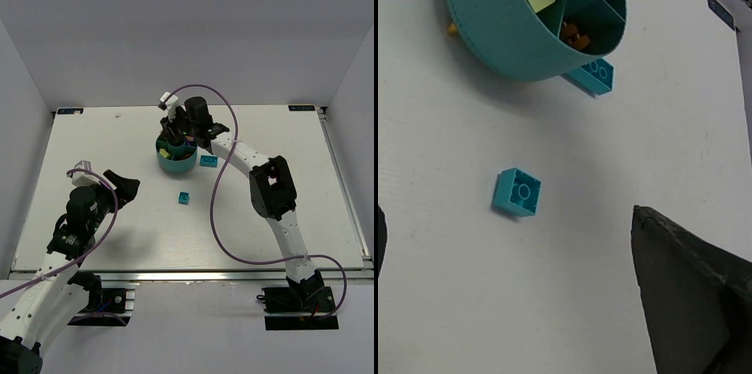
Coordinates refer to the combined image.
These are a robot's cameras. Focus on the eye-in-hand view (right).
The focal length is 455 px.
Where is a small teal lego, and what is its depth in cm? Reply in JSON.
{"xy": [521, 193], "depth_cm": 39.1}
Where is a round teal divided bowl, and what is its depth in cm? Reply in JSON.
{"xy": [503, 12], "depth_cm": 33.0}
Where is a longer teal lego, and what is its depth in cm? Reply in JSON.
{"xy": [592, 75], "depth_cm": 47.9}
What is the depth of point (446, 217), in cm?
35.3
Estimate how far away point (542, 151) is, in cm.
43.9
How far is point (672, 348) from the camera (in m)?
0.107
